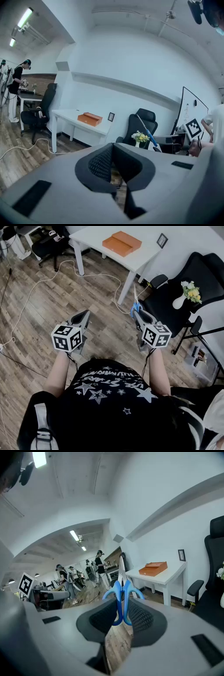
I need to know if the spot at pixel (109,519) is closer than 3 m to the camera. Yep.
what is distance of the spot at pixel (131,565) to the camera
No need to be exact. About 1.8 m.
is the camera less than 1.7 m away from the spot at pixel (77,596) Nope.
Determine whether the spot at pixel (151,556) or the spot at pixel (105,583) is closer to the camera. The spot at pixel (151,556).
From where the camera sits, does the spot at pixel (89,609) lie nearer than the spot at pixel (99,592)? Yep.
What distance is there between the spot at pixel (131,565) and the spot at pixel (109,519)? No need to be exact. About 1.5 m.
